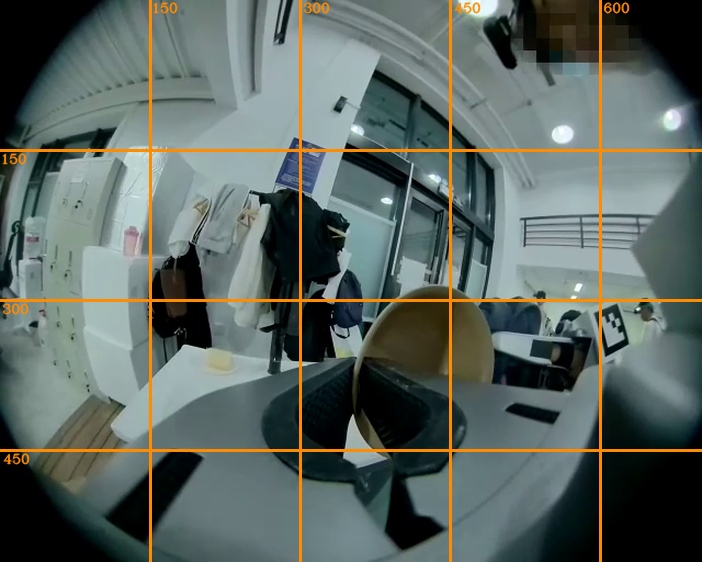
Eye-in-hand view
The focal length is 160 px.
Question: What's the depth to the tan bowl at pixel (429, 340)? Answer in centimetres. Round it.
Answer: ~12 centimeters

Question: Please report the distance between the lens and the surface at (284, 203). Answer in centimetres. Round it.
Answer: ~85 centimeters

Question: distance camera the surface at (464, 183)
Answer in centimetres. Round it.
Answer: ~263 centimeters

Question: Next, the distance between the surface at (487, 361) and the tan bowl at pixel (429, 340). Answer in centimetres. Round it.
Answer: ~6 centimeters

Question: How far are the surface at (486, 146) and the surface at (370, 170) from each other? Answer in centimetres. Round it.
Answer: ~317 centimeters

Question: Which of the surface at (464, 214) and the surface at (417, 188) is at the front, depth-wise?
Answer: The surface at (417, 188)

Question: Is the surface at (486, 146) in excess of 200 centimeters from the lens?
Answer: Yes

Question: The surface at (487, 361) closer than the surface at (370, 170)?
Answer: Yes

